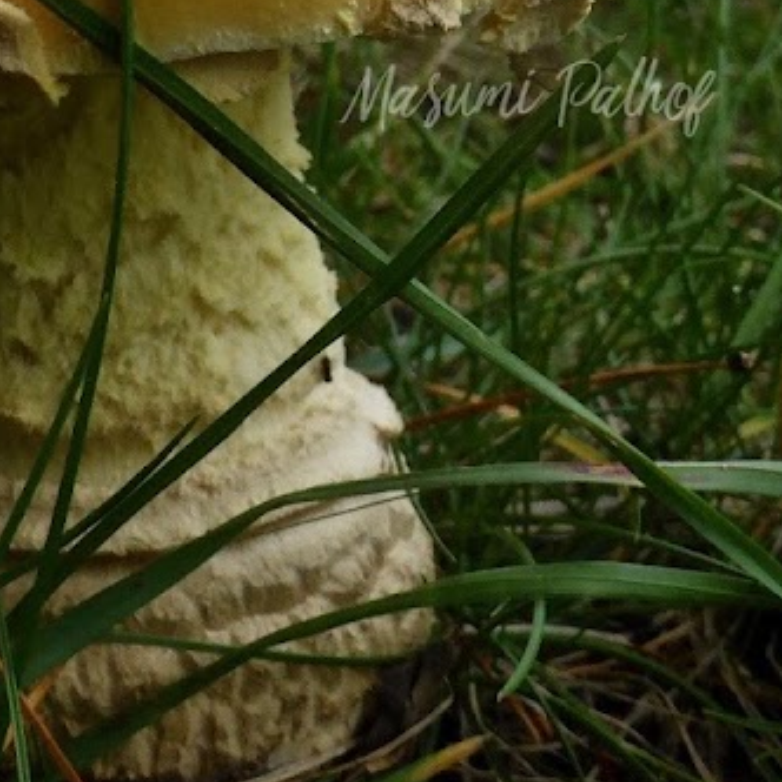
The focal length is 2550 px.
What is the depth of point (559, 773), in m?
0.194
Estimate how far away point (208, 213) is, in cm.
19.5
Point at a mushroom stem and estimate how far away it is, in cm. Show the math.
Location: (142, 401)
Edge pixels: (45, 95), (239, 769)
Span in pixels = √((239 - 45)² + (769 - 95)²) = 701 px
Actual span ≈ 5.4 cm
Distance = focal length · actual span / span in pixels = 2550 · 5.4 / 701 = 19.6 cm
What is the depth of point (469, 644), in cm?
19.7
